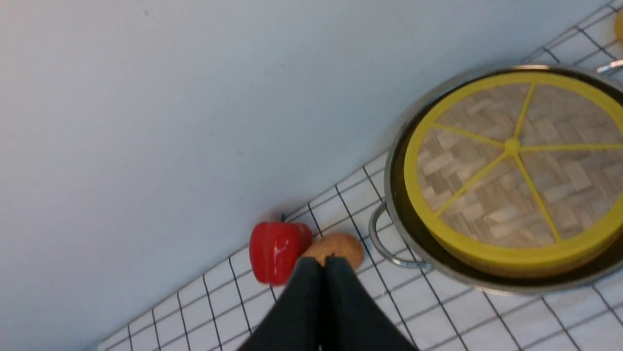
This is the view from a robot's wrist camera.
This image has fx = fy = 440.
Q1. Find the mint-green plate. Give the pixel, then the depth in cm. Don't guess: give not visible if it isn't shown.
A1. not visible

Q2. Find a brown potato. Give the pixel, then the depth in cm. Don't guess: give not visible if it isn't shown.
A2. (341,246), 51.5 cm

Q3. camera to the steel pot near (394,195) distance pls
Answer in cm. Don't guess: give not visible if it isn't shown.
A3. around 50.7 cm

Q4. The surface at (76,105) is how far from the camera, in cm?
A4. around 36.3 cm

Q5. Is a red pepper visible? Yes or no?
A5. yes

